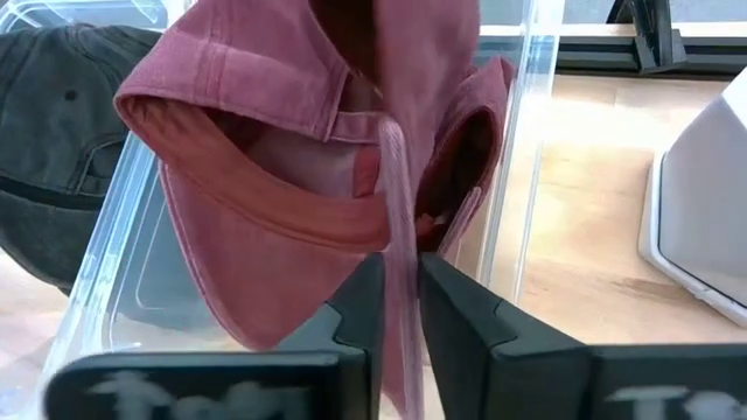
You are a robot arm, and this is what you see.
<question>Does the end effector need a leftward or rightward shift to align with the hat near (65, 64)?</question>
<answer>left</answer>
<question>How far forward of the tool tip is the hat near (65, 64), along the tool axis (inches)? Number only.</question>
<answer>7.9</answer>
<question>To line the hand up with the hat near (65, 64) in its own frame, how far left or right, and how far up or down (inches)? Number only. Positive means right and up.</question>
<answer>(-9.3, 2.2)</answer>
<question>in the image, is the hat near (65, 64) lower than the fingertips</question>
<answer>no</answer>
